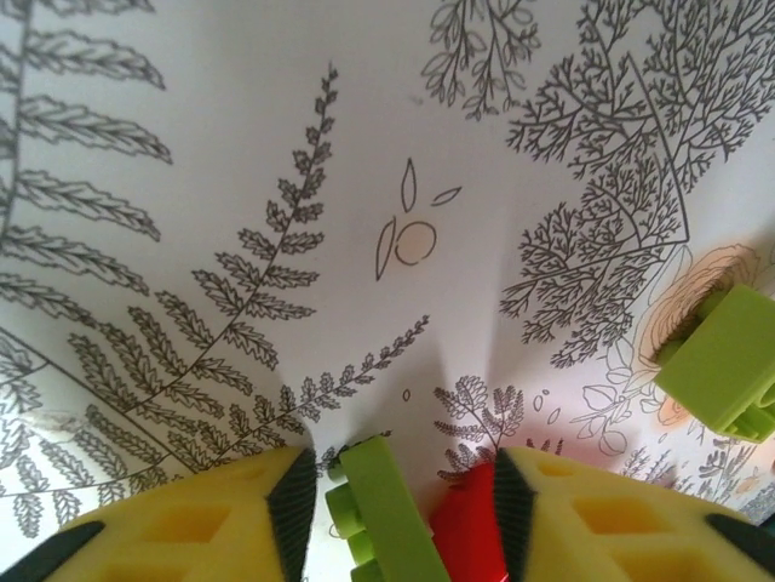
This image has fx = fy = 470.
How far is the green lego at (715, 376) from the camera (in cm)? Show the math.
Physical size ≈ 3.4 cm
Opposite edges: (715, 295), (715, 431)
Apparent size = 431 − 295 = 136 px
Depth = focal length × physical size / apparent size = 470 × 3.4 / 136 = 11.8 cm
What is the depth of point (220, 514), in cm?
6.9
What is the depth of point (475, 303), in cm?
8.7
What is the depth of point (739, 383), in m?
0.106
